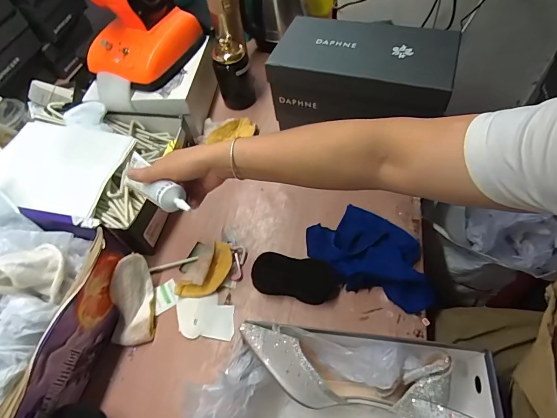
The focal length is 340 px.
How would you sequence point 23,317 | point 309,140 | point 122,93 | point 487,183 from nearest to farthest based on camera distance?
point 487,183 → point 309,140 → point 23,317 → point 122,93

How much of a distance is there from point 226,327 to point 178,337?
71 millimetres

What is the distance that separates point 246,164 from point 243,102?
41.2cm

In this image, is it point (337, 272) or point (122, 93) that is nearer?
point (337, 272)

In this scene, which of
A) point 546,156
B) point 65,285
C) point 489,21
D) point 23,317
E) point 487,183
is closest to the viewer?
point 546,156

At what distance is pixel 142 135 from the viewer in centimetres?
69.3

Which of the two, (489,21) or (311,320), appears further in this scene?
(489,21)

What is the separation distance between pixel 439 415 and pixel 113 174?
588 millimetres

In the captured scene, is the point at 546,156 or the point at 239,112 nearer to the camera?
the point at 546,156

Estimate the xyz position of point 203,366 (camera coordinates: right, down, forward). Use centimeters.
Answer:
(-10.6, 22.2, 50.7)

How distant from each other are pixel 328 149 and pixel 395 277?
0.253m

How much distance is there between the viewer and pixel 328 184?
410 mm

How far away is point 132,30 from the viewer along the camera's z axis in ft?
2.168

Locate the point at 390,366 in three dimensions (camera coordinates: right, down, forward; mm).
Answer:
(133, 183, 414)

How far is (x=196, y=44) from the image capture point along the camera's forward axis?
0.723 m

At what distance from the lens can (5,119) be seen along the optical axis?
2.284ft

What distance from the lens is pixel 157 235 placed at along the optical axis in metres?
0.600

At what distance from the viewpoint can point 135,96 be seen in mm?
674

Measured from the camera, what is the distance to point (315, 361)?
0.470m

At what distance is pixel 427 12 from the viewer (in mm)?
787

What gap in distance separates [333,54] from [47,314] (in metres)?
0.554

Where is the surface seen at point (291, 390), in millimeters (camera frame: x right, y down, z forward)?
(15, 202, 399)

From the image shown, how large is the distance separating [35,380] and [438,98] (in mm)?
634
